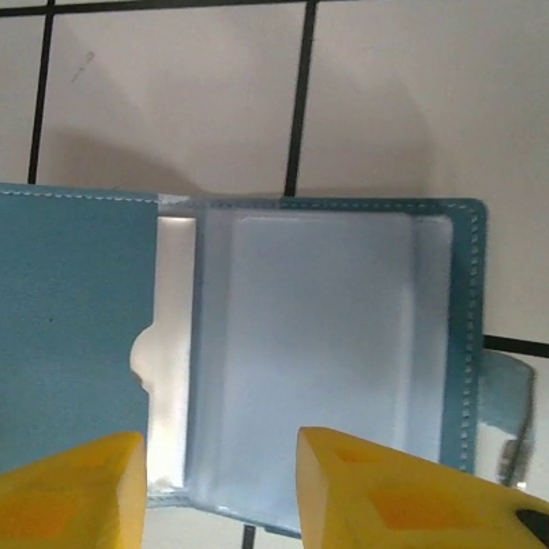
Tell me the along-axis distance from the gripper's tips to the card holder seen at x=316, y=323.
Roughly 7 centimeters.
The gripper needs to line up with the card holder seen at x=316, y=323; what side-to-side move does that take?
Roughly 3 centimeters to the right for the card holder seen at x=316, y=323.
